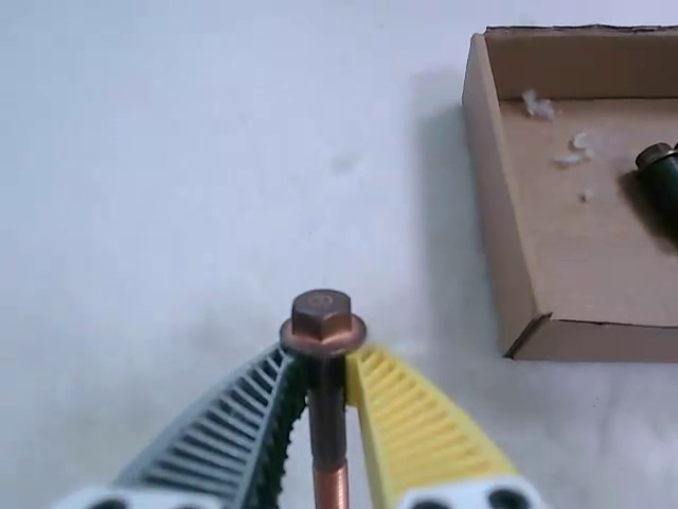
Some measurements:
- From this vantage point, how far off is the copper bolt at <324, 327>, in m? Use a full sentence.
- In this image, the depth of the copper bolt at <324, 327> is roughly 0.120 metres.
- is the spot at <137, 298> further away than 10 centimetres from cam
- Yes
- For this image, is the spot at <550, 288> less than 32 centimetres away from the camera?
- Yes
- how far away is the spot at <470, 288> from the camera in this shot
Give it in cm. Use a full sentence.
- The spot at <470, 288> appears at a camera distance of 23.8 centimetres.
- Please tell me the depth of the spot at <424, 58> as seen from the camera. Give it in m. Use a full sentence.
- From where the picture was taken, the spot at <424, 58> is about 0.334 metres away.
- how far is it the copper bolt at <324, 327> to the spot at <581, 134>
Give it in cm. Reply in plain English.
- Straight-line distance, the copper bolt at <324, 327> to the spot at <581, 134>: 23.5 centimetres.
